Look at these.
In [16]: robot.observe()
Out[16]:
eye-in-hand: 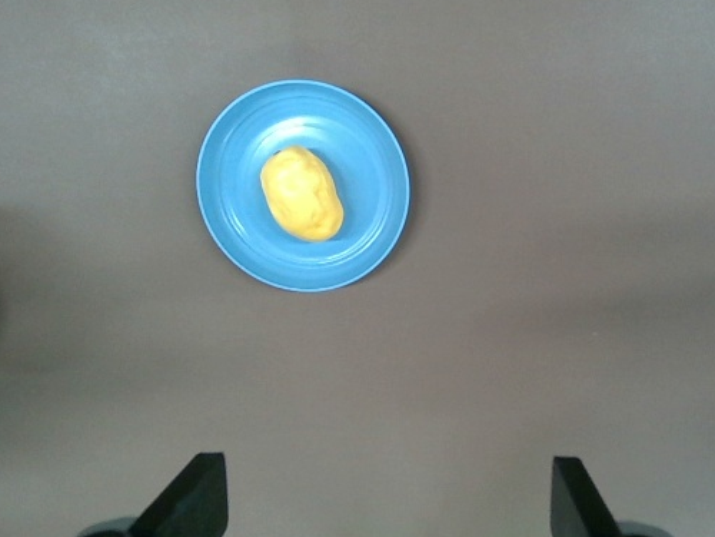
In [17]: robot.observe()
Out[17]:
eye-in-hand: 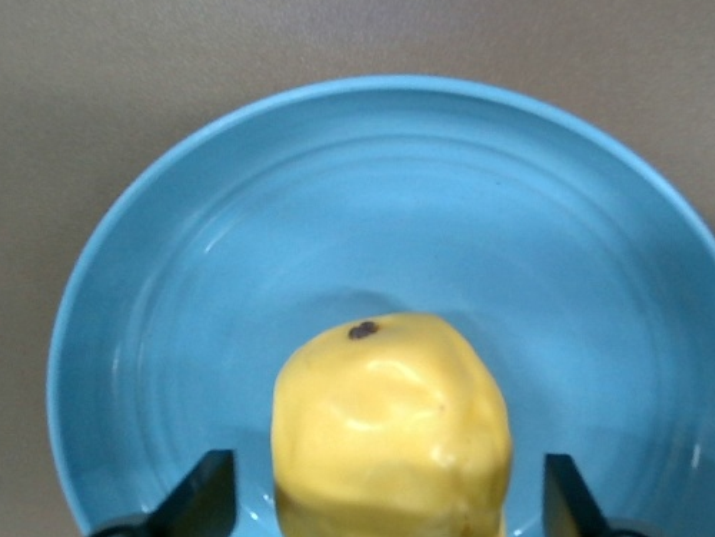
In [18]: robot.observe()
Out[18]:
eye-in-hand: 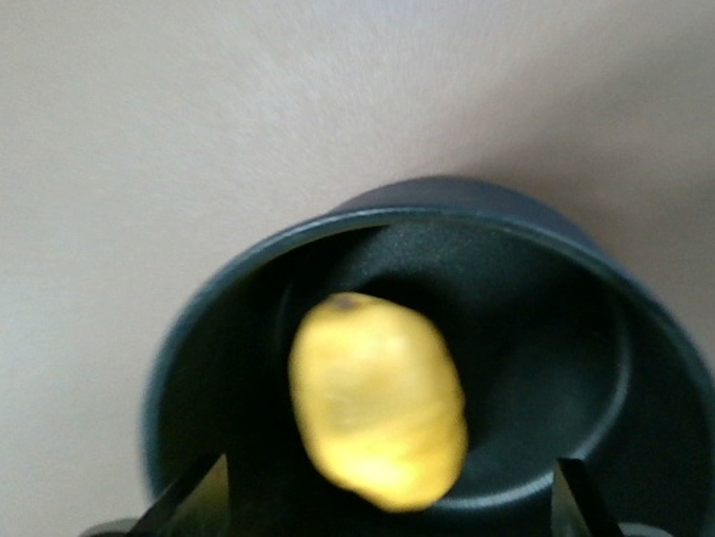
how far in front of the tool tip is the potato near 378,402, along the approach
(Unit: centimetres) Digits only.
2.3
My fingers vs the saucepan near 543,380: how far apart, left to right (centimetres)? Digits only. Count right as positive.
5.8
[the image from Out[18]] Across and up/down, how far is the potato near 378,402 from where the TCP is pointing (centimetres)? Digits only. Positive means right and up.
(-0.7, 1.2)
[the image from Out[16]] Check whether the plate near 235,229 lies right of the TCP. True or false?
false
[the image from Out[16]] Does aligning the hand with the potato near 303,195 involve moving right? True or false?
false
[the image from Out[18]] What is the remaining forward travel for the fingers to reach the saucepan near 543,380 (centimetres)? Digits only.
6.7
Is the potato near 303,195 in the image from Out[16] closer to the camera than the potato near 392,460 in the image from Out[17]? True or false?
false
